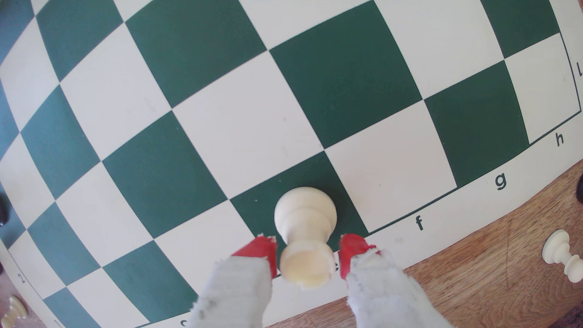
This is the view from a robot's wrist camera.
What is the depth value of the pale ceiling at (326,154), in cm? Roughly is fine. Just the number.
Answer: Not in the image.
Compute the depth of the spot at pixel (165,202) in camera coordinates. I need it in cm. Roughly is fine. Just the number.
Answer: 12
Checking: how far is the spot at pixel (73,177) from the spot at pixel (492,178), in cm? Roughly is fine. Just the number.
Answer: 16
